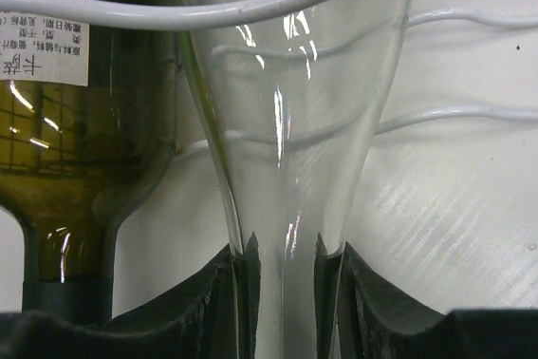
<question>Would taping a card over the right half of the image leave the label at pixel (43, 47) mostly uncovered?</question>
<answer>Yes</answer>
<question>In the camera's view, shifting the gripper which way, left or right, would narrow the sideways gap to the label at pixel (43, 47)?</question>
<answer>Left</answer>
